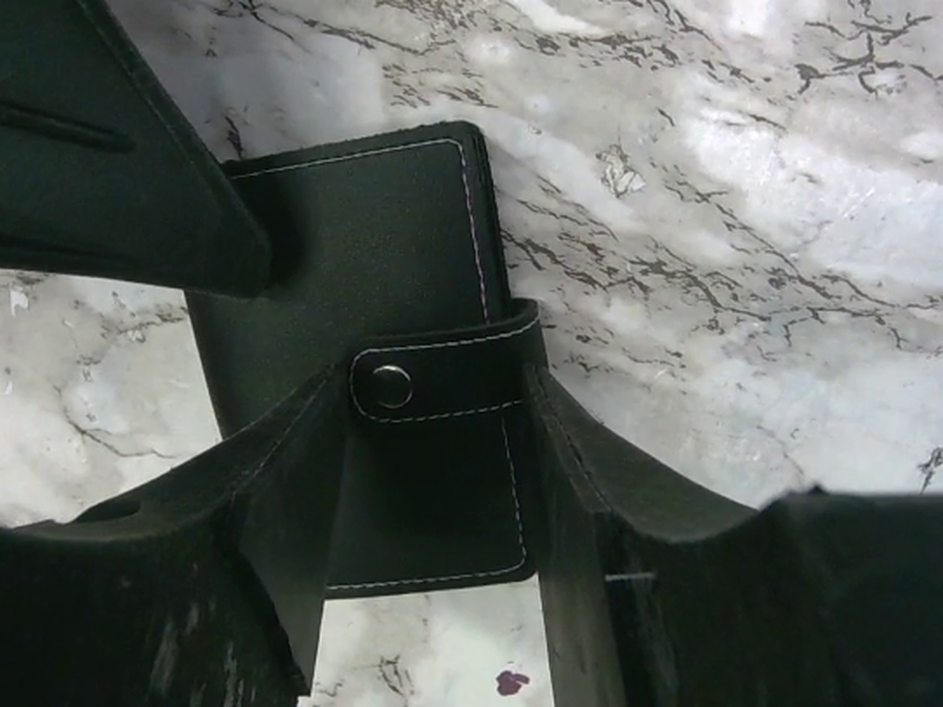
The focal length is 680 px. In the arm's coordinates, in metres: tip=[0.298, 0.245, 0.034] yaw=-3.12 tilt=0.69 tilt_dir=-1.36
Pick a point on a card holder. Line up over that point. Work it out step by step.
Card holder: pixel (391, 285)
Spot straight below the gripper: (437, 384)
Error right in the image: about -0.010 m
Error up in the image: about 0.022 m
Image right, in the arm's axes = (cos(yaw), sin(yaw)) = (cos(-3.12), sin(-3.12)) = (-1.000, -0.022)
Image up, in the arm's axes = (-sin(yaw), cos(yaw)) = (0.022, -1.000)
Move = error right * image right + error up * image up = -0.010 * (-1.000, -0.022) + 0.022 * (0.022, -1.000) = (0.010, -0.022) m
Target = tip + move = (0.298, 0.245) + (0.010, -0.022) = (0.308, 0.223) m
Length of the move = sqrt(0.010^2 + (-0.022)^2) = 0.024 m
Lined up to begin with (within 0.02 m)? 0.024 >= 0.02, so no
